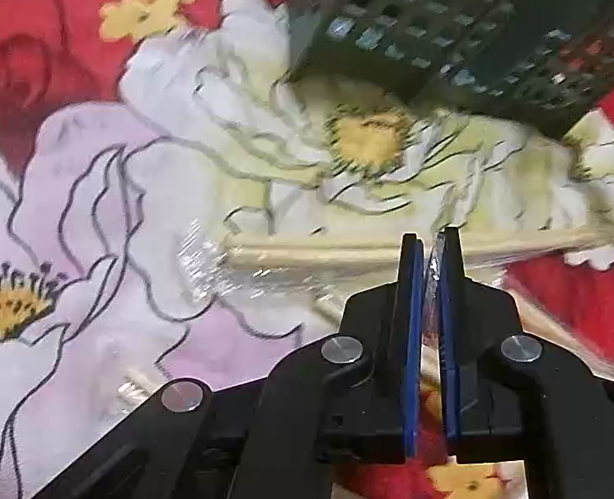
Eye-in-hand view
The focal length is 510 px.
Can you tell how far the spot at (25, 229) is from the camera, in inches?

4.8 in.

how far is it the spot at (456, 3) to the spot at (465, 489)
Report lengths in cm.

17.4 cm.

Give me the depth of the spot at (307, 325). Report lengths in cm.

15.0 cm.

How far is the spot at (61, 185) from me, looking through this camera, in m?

0.130 m.

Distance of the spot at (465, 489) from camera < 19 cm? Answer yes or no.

Yes.

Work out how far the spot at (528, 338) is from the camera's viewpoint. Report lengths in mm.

80 mm.

